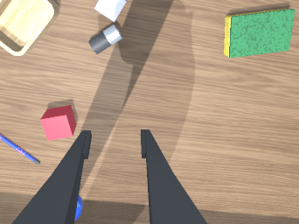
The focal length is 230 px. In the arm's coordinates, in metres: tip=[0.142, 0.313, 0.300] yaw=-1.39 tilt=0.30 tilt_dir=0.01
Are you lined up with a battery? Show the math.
Battery: pixel (105, 39)
Spot straight below the gripper: (117, 46)
Error right in the image ~ -0.018 m
Error up in the image ~ 0.016 m
Image right, in the arm's axes = (cos(yaw), sin(yaw)) = (cos(-1.39), sin(-1.39)) = (0.180, -0.984)
Image up, in the arm's axes = (-sin(yaw), cos(yaw)) = (0.984, 0.180)
Move = error right * image right + error up * image up = -0.018 * (0.180, -0.984) + 0.016 * (0.984, 0.180) = (0.013, 0.021) m
Target = tip + move = (0.142, 0.313) + (0.013, 0.021) = (0.155, 0.334) m
Length of the move = sqrt(0.013**2 + 0.021**2) = 0.025 m
Lined up (within 0.02 m)? 0.025 >= 0.02, so no
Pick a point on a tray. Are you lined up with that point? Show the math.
Tray: pixel (19, 17)
Spot straight below the gripper: (117, 46)
Error right in the image ~ -0.154 m
Error up in the image ~ 0.051 m
Image right, in the arm's axes = (cos(yaw), sin(yaw)) = (cos(-1.39), sin(-1.39)) = (0.180, -0.984)
Image up, in the arm's axes = (-sin(yaw), cos(yaw)) = (0.984, 0.180)
Move = error right * image right + error up * image up = -0.154 * (0.180, -0.984) + 0.051 * (0.984, 0.180) = (0.022, 0.161) m
Target = tip + move = (0.142, 0.313) + (0.022, 0.161) = (0.164, 0.474) m
Length of the move = sqrt(0.022**2 + 0.161**2) = 0.162 m
Lined up (within 0.02 m)? 0.162 >= 0.02, so no
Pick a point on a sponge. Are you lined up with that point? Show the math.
Sponge: pixel (258, 32)
Spot straight below the gripper: (117, 46)
Error right in the image ~ 0.233 m
Error up in the image ~ 0.022 m
Image right, in the arm's axes = (cos(yaw), sin(yaw)) = (cos(-1.39), sin(-1.39)) = (0.180, -0.984)
Image up, in the arm's axes = (-sin(yaw), cos(yaw)) = (0.984, 0.180)
Move = error right * image right + error up * image up = 0.233 * (0.180, -0.984) + 0.022 * (0.984, 0.180) = (0.064, -0.225) m
Target = tip + move = (0.142, 0.313) + (0.064, -0.225) = (0.206, 0.088) m
Length of the move = sqrt(0.064**2 + (-0.225)**2) = 0.234 m
Lined up (within 0.02 m)? 0.234 >= 0.02, so no
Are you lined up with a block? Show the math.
Block: pixel (110, 4)
Spot straight below the gripper: (117, 46)
Error right in the image ~ -0.007 m
Error up in the image ~ 0.067 m
Image right, in the arm's axes = (cos(yaw), sin(yaw)) = (cos(-1.39), sin(-1.39)) = (0.180, -0.984)
Image up, in the arm's axes = (-sin(yaw), cos(yaw)) = (0.984, 0.180)
Move = error right * image right + error up * image up = -0.007 * (0.180, -0.984) + 0.067 * (0.984, 0.180) = (0.065, 0.019) m
Target = tip + move = (0.142, 0.313) + (0.065, 0.019) = (0.207, 0.332) m
Length of the move = sqrt(0.065**2 + 0.019**2) = 0.068 m
Lined up (within 0.02 m)? 0.068 >= 0.02, so no
